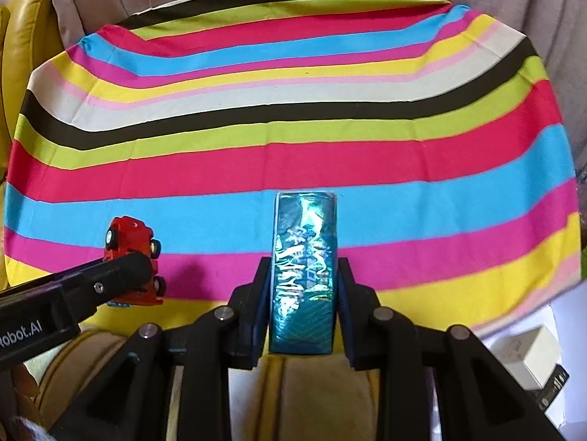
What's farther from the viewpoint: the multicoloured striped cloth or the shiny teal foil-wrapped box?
The multicoloured striped cloth.

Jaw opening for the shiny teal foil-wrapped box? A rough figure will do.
Approximately 1 in.

